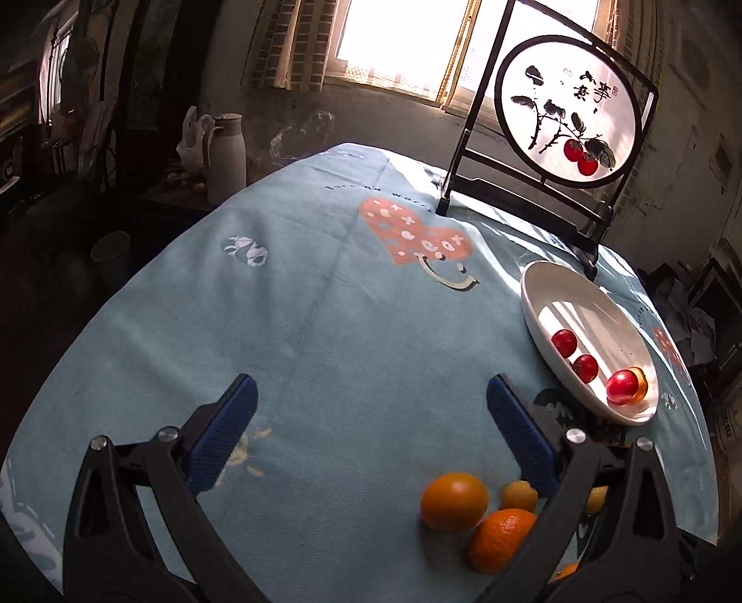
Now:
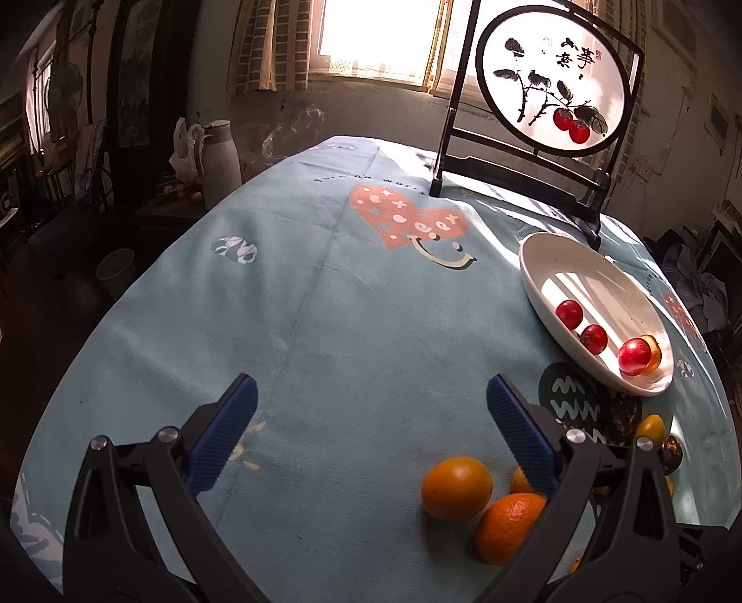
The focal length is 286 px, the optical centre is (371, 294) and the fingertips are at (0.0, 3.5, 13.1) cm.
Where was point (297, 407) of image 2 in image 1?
[304, 416]
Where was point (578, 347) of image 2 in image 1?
[570, 374]
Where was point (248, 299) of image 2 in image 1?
[257, 303]
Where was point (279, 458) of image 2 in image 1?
[284, 465]
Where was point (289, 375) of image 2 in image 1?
[296, 383]
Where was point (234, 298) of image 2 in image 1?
[242, 301]
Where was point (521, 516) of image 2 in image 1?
[514, 529]
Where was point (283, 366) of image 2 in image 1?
[290, 374]
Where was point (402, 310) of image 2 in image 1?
[407, 326]
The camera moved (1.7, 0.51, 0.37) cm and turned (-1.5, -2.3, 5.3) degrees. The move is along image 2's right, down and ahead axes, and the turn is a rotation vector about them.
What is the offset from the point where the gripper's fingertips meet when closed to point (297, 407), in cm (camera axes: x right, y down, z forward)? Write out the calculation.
Match in image 1: (304, 416)
Lens distortion: small
Without the rotation = (304, 416) rotated by (1.5, 2.3, -5.3) degrees = (328, 411)
Disparity in x = 328 - 297 = 31 px
Pixels from centre = 328 - 371 = -43 px
Depth = (focal length × move right - pixels from centre × move ahead) / disparity = (286 × 1.7 - (-43) × 0.37) / 31 = (486.2 - (-15.91)) / 31 = 502.11 / 31 = 16.2 cm
Right of the camera ≈ -4.5 cm
Down from the camera ≈ 7.0 cm
Offset = (right, down, depth) - fingertips = (-4.5, 7.0, 16.2) - (0.0, 3.5, 13.1) = (-4.5, 3.5, 3.1) cm
Is that point where the fingertips would close? no
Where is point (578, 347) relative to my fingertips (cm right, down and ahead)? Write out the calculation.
Match in image 1: (570, 374)
Lens distortion: too large to triangulate
Depth by eye ≈ 18.5 cm
Right of the camera ≈ 16.9 cm
Down from the camera ≈ 4.3 cm
Offset = (right, down, depth) - fingertips = (16.9, 4.3, 18.5) - (0.0, 3.5, 13.1) = (16.9, 0.8, 5.4) cm
Is that point where the fingertips would close? no
